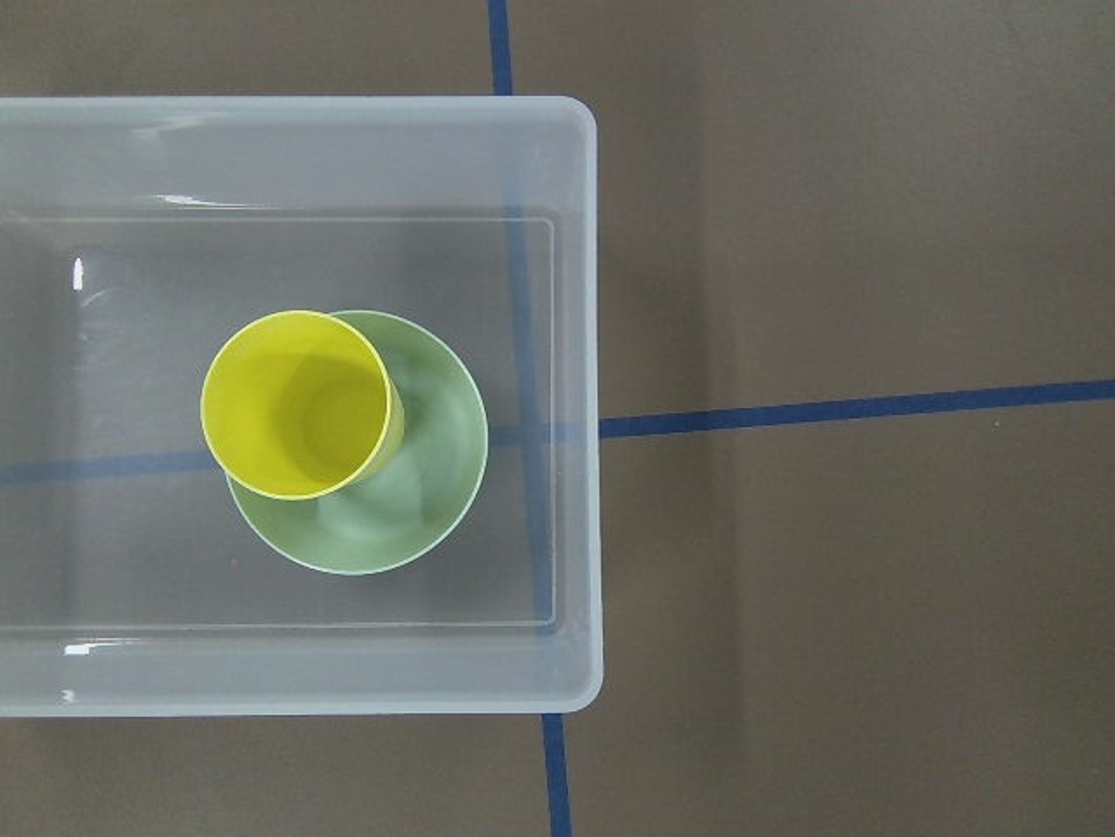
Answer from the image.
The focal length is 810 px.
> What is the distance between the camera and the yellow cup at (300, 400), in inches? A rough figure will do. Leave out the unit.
16
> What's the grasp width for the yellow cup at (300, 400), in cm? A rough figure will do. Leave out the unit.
9
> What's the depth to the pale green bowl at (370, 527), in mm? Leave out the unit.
407
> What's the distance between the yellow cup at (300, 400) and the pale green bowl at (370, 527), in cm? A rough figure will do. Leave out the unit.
7
